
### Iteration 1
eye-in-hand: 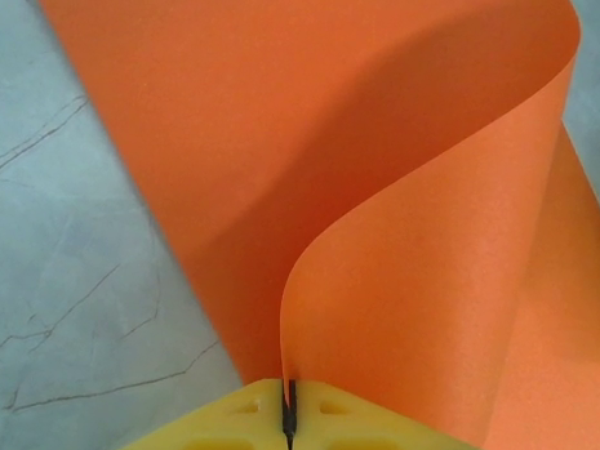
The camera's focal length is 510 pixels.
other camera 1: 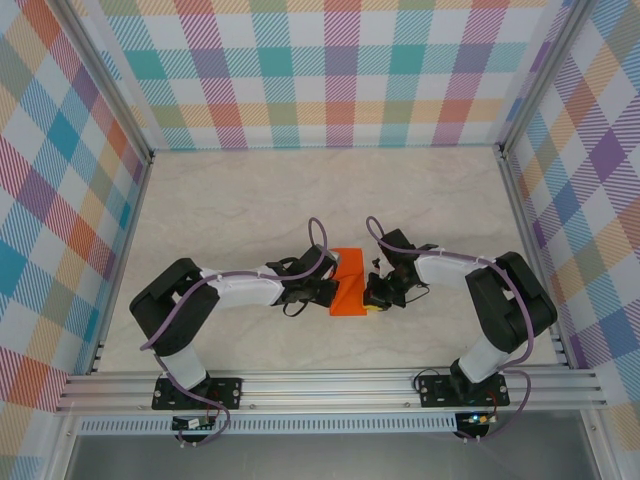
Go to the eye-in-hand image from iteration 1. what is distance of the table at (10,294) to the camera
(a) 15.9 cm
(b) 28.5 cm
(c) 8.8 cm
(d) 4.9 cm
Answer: c

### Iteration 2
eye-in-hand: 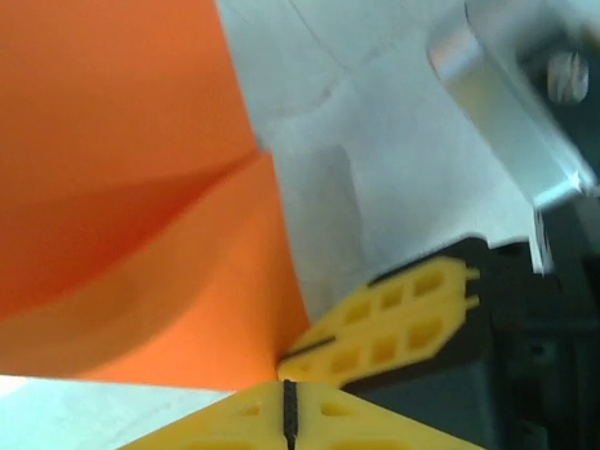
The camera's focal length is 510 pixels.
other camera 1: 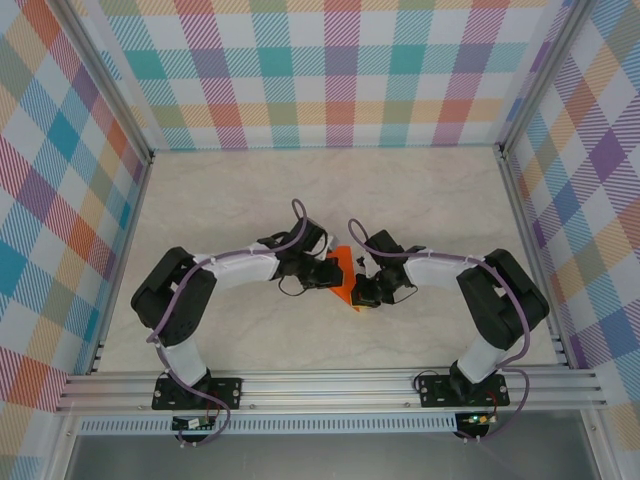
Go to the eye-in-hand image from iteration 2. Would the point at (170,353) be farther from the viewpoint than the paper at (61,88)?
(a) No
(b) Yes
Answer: b
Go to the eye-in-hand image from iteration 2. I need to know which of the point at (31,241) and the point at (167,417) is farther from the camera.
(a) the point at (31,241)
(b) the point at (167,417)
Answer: b
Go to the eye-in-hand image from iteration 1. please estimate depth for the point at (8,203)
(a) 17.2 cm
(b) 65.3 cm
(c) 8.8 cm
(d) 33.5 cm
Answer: c
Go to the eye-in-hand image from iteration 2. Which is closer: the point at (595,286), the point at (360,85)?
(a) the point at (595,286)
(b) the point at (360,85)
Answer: a
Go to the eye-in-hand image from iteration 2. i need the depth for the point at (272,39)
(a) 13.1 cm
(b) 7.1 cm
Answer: a
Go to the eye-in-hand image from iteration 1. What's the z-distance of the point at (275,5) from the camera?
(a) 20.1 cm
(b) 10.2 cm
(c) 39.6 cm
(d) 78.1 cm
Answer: b
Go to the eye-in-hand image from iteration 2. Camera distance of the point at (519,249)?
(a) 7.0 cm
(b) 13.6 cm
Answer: b
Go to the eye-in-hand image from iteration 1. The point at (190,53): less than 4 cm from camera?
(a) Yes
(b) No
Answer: b
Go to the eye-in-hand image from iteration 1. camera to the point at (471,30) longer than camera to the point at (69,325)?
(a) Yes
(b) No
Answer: a
